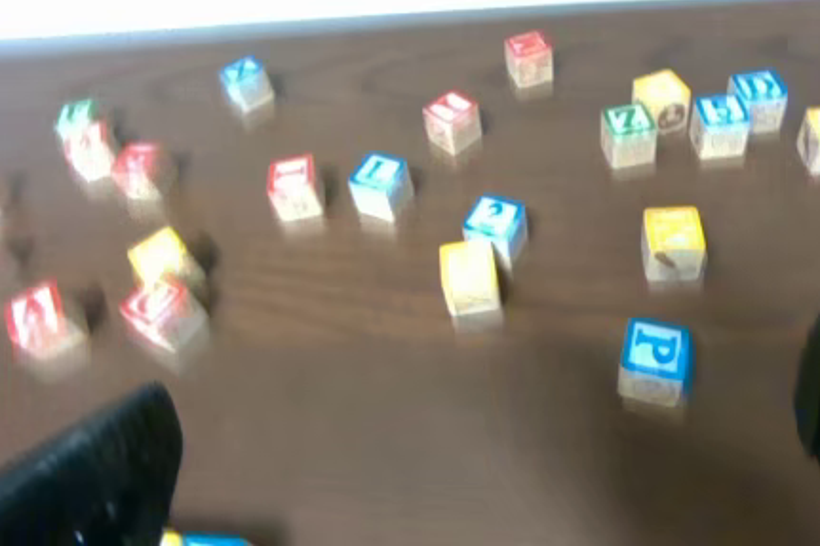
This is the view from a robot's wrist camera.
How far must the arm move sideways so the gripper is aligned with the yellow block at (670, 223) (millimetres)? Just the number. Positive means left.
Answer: -108
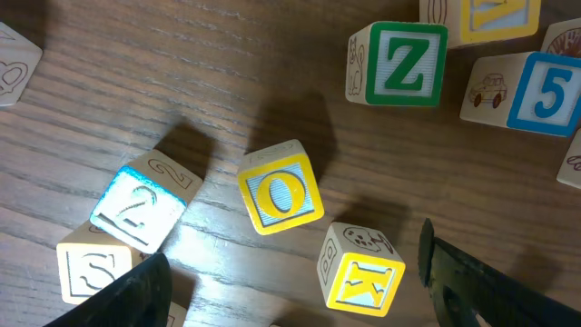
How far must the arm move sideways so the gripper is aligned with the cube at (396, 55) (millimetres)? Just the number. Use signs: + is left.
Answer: -40
